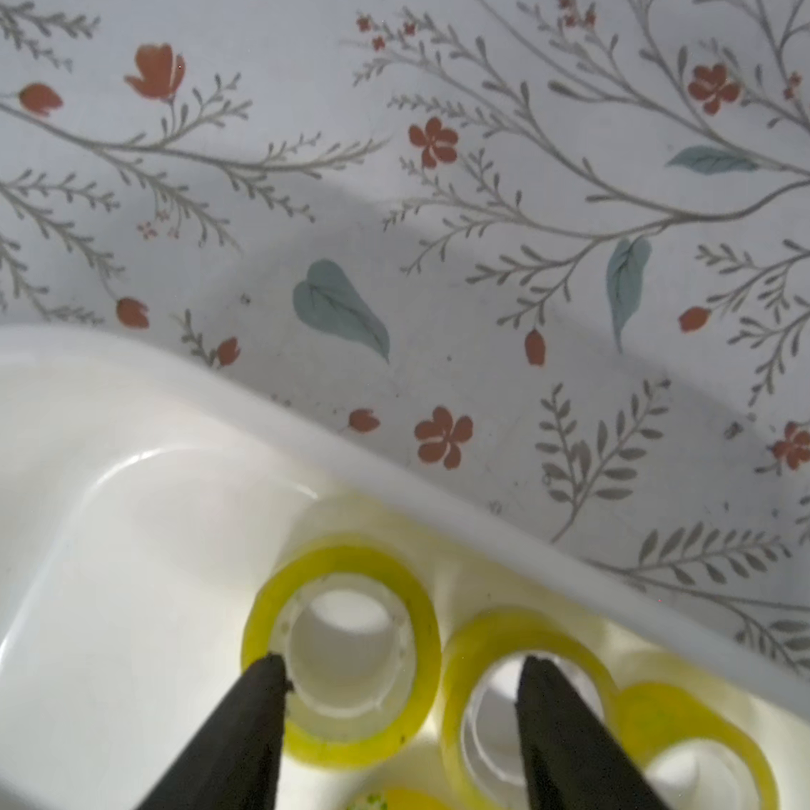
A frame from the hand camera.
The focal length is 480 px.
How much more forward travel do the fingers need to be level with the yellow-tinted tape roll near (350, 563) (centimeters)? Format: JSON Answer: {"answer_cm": 2.8}
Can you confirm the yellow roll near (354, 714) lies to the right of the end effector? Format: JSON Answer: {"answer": false}
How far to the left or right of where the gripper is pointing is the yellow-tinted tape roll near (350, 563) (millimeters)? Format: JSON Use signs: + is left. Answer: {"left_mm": 15}
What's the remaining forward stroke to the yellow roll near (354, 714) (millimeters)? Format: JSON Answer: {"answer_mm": 11}
